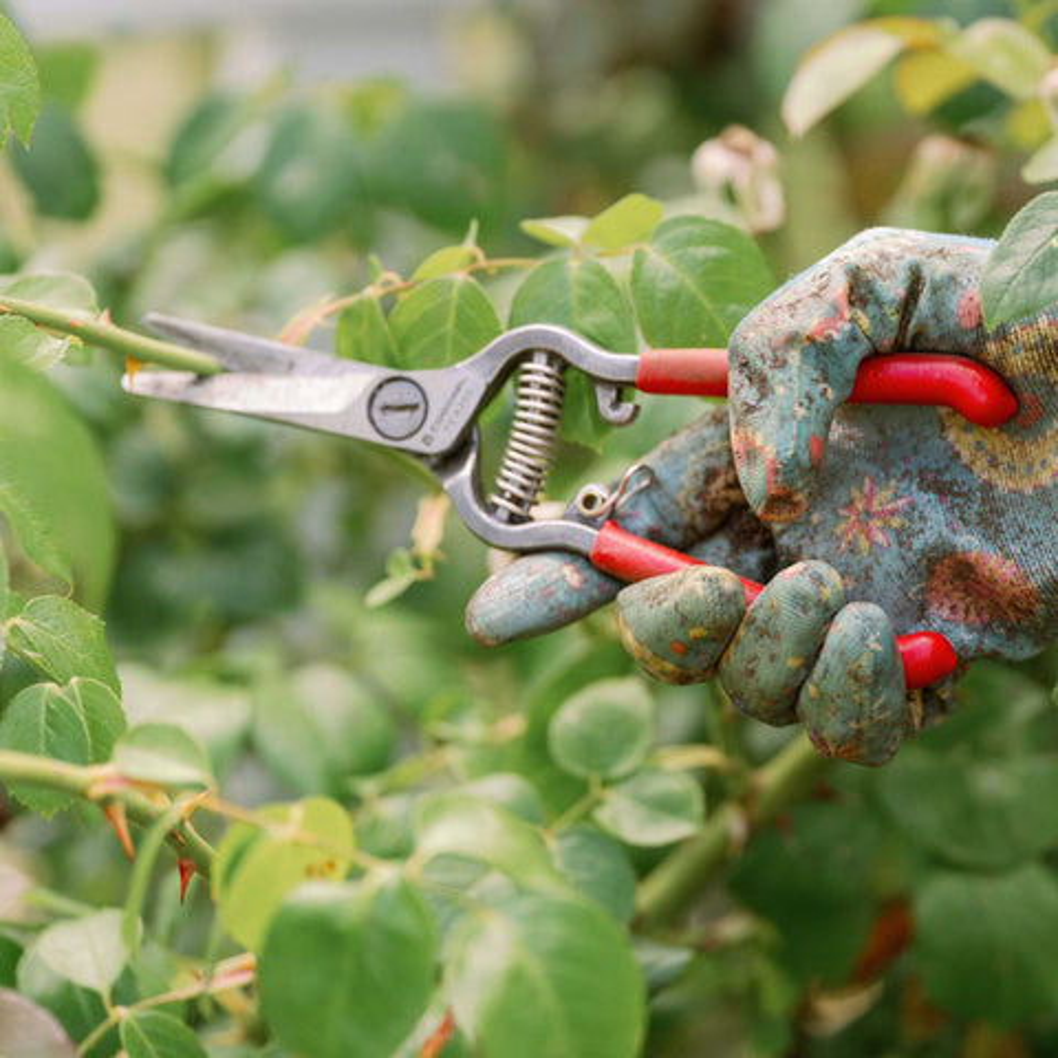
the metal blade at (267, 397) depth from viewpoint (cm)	42
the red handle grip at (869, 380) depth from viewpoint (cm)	38
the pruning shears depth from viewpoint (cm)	40
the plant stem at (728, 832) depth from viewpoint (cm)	53
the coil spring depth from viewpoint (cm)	40
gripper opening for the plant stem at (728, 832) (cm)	1
